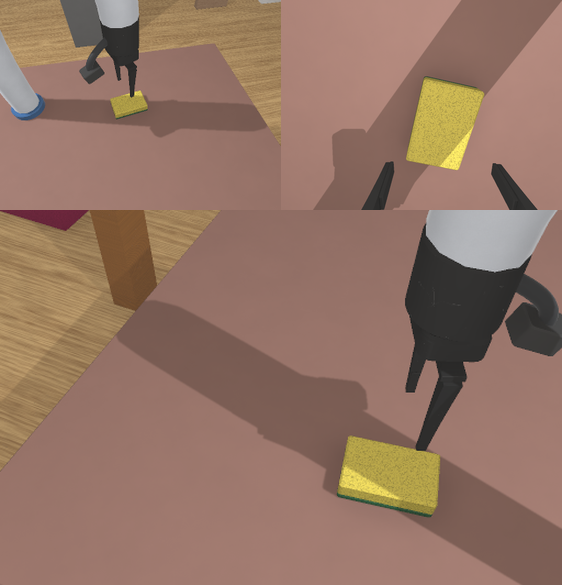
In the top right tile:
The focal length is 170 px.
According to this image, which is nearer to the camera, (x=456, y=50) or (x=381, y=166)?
(x=456, y=50)

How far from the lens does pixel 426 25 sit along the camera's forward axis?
0.569 ft

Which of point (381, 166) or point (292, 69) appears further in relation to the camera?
point (381, 166)

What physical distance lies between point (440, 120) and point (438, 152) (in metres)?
0.039

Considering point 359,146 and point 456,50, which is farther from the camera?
point 359,146

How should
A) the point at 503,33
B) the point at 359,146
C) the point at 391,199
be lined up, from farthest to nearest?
the point at 391,199
the point at 359,146
the point at 503,33

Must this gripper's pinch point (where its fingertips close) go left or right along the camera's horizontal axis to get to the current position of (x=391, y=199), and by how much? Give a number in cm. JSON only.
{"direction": "left", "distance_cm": 5.6}

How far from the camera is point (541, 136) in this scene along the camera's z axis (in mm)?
209

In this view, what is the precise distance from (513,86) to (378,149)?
7.03 inches

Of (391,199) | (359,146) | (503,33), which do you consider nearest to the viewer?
(503,33)

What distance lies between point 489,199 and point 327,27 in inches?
11.58

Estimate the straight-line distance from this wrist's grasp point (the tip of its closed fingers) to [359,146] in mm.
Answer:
142

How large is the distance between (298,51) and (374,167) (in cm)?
16.2

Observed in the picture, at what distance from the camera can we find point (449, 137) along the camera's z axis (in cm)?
18.3

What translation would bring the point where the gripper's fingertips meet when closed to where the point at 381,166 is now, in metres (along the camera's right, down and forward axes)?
(-0.066, 0.041, 0.116)

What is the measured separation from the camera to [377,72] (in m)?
0.188

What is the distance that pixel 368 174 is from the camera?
0.751 ft

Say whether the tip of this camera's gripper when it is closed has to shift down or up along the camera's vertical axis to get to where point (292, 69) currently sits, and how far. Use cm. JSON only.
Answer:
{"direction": "up", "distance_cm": 7.9}

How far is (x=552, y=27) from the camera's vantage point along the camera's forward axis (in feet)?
0.567

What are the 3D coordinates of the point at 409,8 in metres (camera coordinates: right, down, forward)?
(-0.012, -0.096, 0.169)

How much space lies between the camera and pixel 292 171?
0.750 ft

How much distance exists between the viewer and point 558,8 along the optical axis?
168 mm

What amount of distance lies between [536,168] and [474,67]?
15.9 centimetres

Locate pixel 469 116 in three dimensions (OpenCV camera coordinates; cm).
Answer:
(5.0, 1.2, 17.6)

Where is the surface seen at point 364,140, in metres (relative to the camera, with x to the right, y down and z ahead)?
(-0.071, 0.045, 0.213)

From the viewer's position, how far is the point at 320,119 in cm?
20.6
